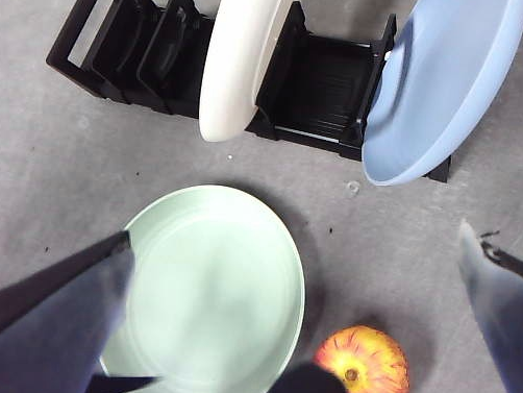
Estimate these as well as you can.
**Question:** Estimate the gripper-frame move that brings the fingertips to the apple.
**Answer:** right 4.0cm / down 17.4cm / forward 13.8cm

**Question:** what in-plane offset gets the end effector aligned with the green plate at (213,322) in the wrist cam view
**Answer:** left 7.7cm / down 21.7cm

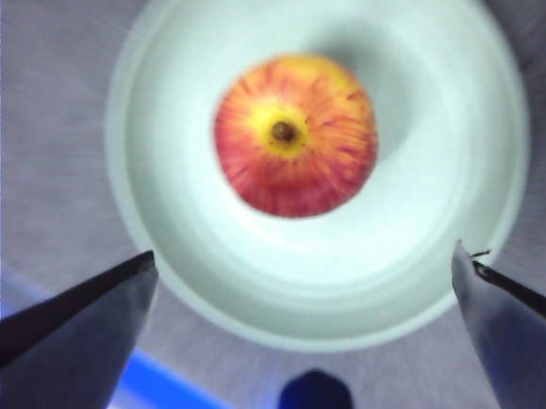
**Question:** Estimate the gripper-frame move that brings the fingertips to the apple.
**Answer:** left 0.5cm / up 3.0cm / forward 5.0cm

